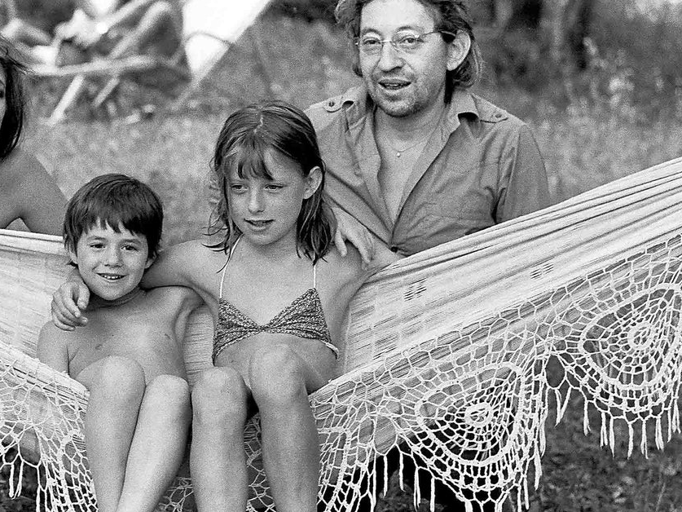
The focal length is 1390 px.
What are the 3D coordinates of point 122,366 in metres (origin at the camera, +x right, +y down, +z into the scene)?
(-0.38, 0.19, 2.40)

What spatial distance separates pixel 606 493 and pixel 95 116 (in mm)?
3472

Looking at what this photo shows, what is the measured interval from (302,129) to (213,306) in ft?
1.30

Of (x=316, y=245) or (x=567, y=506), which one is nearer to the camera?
(x=316, y=245)

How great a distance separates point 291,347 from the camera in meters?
2.53

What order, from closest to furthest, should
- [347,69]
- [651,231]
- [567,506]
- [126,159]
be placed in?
[651,231], [567,506], [126,159], [347,69]

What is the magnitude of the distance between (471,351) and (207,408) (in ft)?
1.57

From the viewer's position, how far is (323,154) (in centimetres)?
283

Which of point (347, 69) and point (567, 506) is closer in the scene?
point (567, 506)

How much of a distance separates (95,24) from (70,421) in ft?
14.9

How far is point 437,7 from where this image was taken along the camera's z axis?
2.77 metres

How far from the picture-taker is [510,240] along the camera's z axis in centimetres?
259

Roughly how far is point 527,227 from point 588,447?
1.28 metres

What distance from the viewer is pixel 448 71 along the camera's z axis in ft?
9.33

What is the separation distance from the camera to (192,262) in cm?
270

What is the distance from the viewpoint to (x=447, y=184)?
9.12 ft

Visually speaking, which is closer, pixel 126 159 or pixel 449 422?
pixel 449 422

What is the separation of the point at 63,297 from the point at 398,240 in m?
0.67

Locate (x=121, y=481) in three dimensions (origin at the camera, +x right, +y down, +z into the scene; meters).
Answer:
(-0.38, 0.39, 2.36)

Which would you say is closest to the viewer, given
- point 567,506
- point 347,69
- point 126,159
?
point 567,506

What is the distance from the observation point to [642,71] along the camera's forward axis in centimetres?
728

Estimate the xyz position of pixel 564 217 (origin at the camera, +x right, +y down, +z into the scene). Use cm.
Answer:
(40, -7, 255)

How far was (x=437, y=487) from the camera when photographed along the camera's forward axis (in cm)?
298
